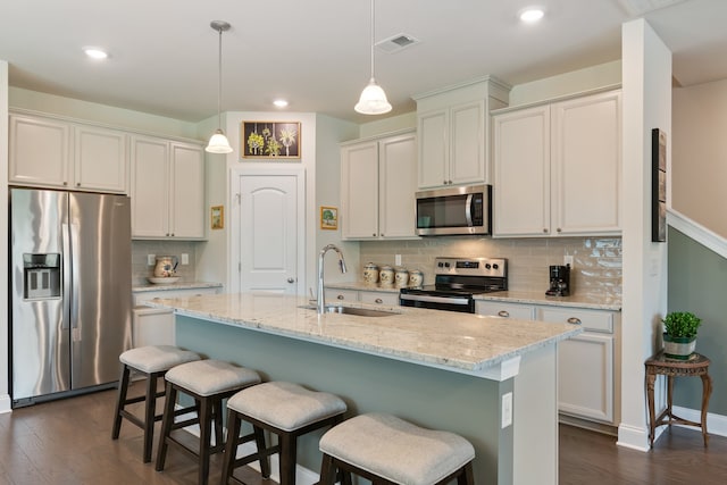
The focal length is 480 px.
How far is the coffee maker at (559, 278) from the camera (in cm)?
373.0
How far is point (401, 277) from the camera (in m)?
4.81
